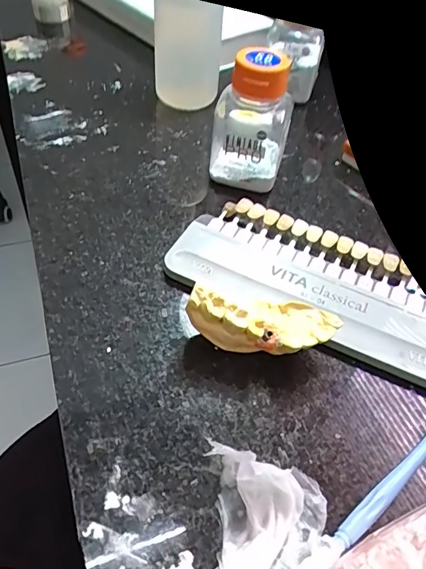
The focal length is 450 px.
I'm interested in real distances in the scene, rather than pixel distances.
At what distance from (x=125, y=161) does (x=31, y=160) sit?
0.057 m

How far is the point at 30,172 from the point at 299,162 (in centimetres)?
17.2

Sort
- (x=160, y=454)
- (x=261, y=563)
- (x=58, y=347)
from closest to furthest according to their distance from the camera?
(x=261, y=563), (x=160, y=454), (x=58, y=347)

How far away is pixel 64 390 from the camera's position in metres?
0.182

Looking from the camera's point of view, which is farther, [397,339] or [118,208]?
[118,208]

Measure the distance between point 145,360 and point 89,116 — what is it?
203 millimetres

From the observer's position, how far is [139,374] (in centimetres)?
18.9

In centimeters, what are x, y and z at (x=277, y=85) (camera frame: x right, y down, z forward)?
(3.4, -10.6, 24.1)

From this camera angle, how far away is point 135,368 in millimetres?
191

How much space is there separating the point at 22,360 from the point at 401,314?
1002 mm

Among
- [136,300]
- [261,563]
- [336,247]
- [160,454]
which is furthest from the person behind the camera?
[336,247]

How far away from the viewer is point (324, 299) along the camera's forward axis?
0.709ft

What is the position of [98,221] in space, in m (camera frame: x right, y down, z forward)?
(-0.063, -0.035, 0.248)

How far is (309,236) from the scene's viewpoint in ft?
0.803

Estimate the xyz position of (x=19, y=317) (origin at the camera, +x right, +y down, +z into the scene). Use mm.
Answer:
(-477, 80, 1110)

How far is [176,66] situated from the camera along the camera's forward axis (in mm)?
323

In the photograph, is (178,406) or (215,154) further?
(215,154)

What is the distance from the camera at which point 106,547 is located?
147 millimetres

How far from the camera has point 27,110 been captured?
1.042ft

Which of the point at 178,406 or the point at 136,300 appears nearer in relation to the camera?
the point at 178,406

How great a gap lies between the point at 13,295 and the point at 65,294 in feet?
3.398

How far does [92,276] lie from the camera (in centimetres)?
22.3

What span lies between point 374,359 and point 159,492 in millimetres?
107
